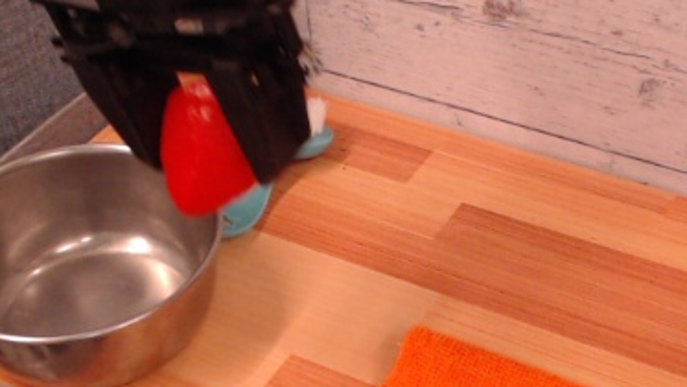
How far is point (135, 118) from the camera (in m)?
0.383
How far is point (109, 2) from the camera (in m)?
0.343
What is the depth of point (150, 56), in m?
0.364
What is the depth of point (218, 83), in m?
0.344
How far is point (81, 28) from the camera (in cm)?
36.7
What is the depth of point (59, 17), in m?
0.373
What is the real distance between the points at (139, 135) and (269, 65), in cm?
6.9
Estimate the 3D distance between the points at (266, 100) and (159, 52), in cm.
4.2
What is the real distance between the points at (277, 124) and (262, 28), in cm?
3.8
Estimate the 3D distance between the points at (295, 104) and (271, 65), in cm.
3.2
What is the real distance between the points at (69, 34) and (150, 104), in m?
0.034
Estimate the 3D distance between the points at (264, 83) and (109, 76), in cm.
6.0
